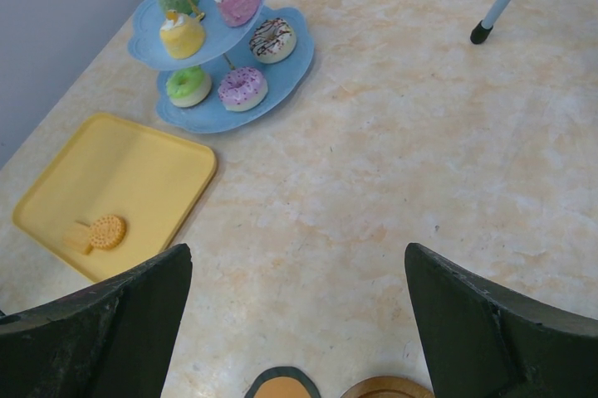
Which side of the yellow pastry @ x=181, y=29 would you tap to send it away from the middle of the picture, right or left?
Answer:
right
Which vertical rule-of-thirds line is the yellow pastry nearer to: left or right?
Answer:
left
Suppose the purple donut were carried across to the other side of the gripper. Would the gripper then be to the left of it, as the camera sees it?
Answer:
yes
